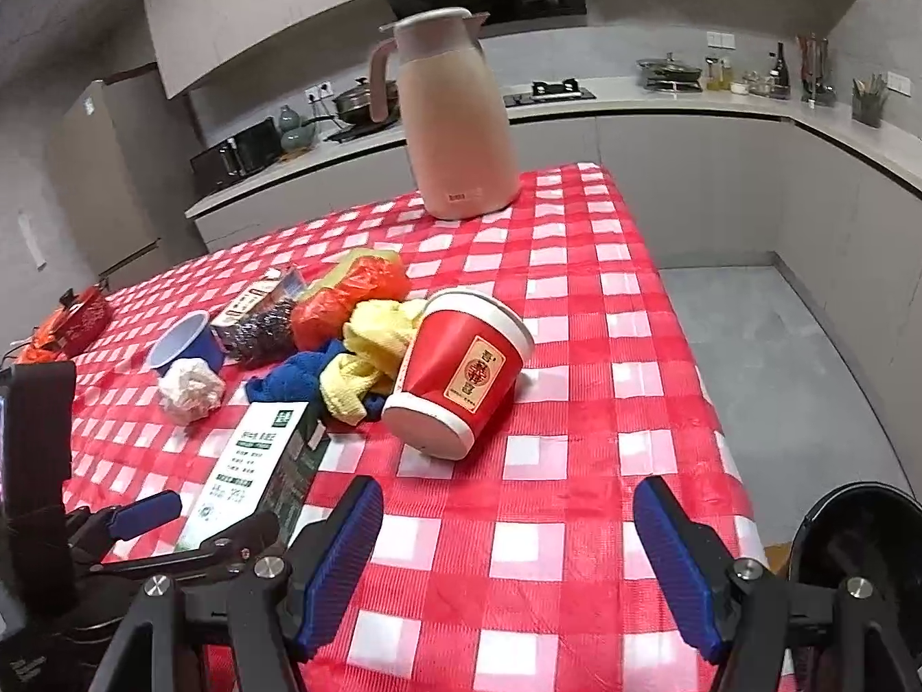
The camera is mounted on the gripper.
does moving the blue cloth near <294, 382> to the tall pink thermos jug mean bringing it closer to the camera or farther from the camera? farther
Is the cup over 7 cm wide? No
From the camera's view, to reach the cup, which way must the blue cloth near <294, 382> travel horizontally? right
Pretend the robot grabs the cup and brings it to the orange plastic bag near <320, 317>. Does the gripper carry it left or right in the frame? left
